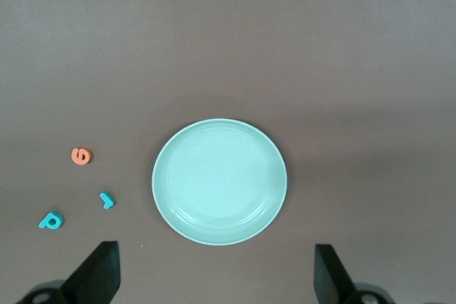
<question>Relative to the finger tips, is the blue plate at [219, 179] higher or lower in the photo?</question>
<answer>higher</answer>
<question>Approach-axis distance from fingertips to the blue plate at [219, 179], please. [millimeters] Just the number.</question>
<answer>342</answer>
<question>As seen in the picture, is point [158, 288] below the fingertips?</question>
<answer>yes</answer>
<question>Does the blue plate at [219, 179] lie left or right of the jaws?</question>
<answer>left</answer>
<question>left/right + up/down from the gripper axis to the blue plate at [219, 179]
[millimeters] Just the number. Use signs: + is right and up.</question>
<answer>(-20, -56)</answer>
